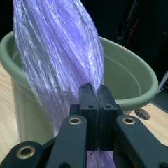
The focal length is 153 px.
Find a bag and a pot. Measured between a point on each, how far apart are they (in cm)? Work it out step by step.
Bag: at (59, 52), depth: about 13.1 cm
Pot: at (127, 80), depth: about 27.3 cm
Gap across the image: about 10.6 cm
Depth gap = 27.3 - 13.1 = 14.2 cm
Total distance = sqrt(gap across the image^2 + depth gap^2) = sqrt(10.6^2 + 14.2^2) = 17.7 cm
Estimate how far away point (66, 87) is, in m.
0.123
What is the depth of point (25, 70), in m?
0.132
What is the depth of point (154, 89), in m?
0.182
